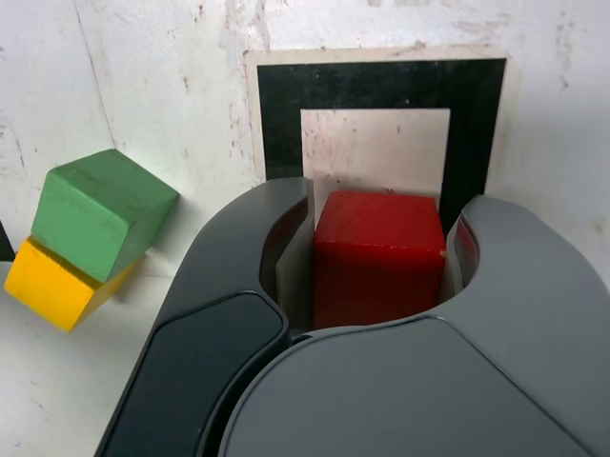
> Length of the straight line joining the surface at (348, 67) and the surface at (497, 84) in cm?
5.6 cm.
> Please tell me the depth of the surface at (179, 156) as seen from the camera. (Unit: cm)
17.8 cm.
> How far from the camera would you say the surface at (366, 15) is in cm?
13.8 cm.
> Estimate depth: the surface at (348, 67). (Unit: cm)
14.7 cm.
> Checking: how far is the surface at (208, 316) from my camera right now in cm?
7.2 cm.
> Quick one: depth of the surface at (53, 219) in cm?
15.9 cm.
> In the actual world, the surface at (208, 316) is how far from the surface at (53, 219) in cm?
12.6 cm.
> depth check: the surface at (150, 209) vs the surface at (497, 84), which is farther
The surface at (150, 209).
